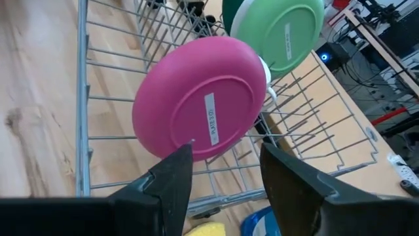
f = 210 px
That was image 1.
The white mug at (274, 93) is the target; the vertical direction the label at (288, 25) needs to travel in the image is down.
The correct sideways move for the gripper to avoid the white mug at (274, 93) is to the left.
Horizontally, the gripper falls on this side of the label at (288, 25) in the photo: left
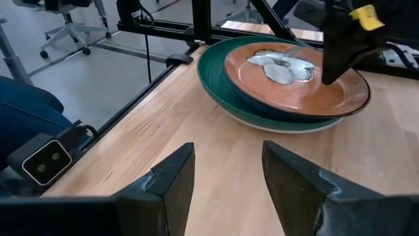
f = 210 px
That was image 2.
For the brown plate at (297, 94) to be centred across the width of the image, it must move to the left.
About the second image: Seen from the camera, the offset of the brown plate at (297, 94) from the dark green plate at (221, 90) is 109 millimetres right, 10 millimetres down and 36 millimetres back.
